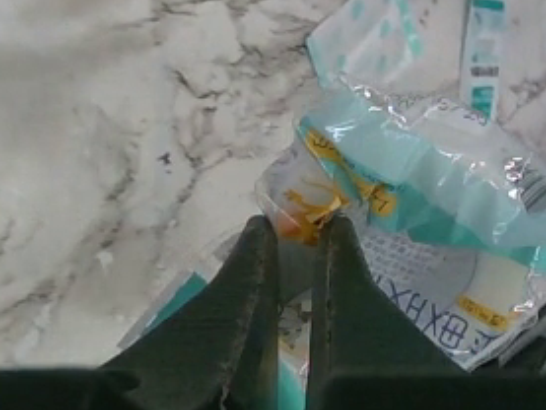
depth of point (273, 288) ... 0.116 m
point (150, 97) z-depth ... 0.313 m
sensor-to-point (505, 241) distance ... 0.132 m
